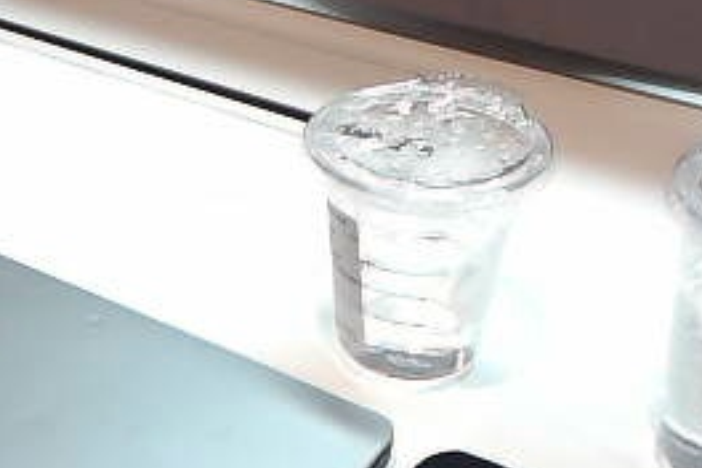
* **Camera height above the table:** 33.1 cm
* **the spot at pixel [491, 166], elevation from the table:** 10.6 cm
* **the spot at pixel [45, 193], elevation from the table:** 0.0 cm
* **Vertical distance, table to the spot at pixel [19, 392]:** 2.1 cm
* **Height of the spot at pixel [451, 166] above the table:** 10.6 cm
